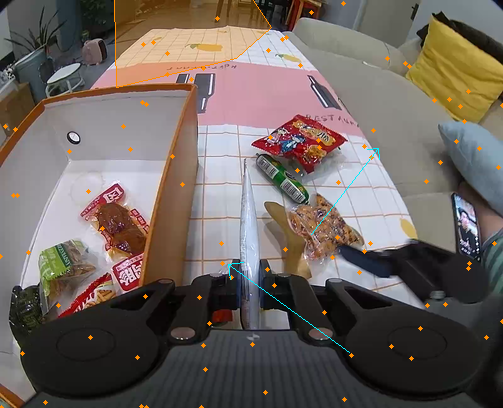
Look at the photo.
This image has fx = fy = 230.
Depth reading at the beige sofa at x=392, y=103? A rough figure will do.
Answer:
53 cm
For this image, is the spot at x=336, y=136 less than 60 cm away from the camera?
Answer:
Yes
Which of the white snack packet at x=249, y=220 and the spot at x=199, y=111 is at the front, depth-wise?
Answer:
The white snack packet at x=249, y=220
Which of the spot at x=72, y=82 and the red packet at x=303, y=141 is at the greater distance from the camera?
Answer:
The spot at x=72, y=82
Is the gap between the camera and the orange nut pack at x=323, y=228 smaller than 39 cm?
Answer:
Yes
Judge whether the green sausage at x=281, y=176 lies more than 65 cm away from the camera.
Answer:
No
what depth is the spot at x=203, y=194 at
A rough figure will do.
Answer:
27 cm
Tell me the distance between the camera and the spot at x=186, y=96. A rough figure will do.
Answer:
21 cm
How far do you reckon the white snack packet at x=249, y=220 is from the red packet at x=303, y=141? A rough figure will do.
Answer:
18 cm
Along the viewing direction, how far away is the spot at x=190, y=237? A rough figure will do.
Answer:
24 cm
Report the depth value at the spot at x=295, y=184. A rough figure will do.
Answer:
27 cm
